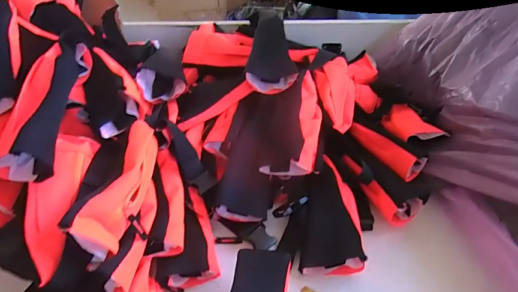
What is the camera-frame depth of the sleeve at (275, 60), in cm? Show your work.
Edges: (271, 16), (271, 94)
Real size across the view ~ 16.3 cm
Apparent size = 94 - 16 = 78 px
Focal length ~ 340 px
Depth = focal length * real size / apparent size = 340 * 16.3 / 78 = 71.1 cm
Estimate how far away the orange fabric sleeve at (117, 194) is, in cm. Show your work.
Edges: (157, 141), (80, 244)
Real size across the view ~ 19.0 cm
Apparent size = sqrt((157 - 80)**2 + (244 - 141)**2) = 129 px
Depth = focal length * real size / apparent size = 340 * 19.0 / 129 = 50.1 cm
